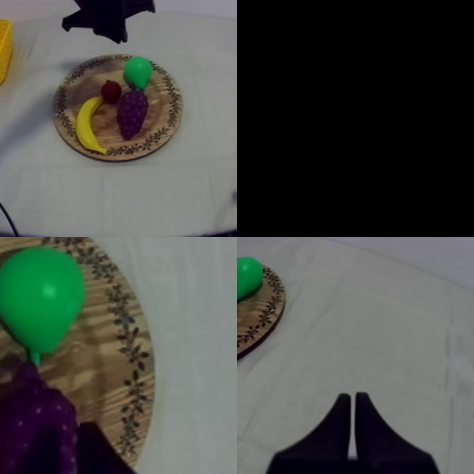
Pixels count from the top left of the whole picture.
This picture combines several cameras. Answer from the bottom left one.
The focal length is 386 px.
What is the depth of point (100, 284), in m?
0.34
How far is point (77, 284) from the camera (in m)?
0.29
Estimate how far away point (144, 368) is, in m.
0.36
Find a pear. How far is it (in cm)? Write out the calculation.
Position in the image: (40, 292)
Endpoints: (12, 255), (69, 330)
Apparent size = sqrt((69 - 12)^2 + (330 - 255)^2) = 94 px
Physical size: about 7.3 cm
Distance = focal length * physical size / apparent size = 386 * 7.3 / 94 = 30.0 cm
